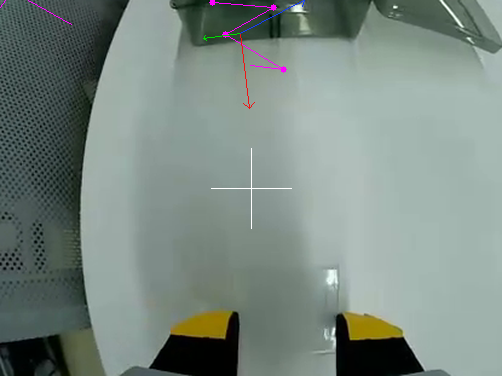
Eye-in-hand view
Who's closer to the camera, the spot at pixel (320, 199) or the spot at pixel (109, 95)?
Going with the spot at pixel (320, 199).

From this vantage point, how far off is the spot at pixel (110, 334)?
Around 12.3 cm.

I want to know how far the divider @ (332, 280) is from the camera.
Estimated at 11.6 cm.

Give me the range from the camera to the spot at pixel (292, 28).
Estimated at 13.4 cm.

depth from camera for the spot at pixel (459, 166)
11.7 cm from the camera.

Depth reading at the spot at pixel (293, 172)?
About 12.8 cm.

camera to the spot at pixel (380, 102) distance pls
About 13.0 cm.

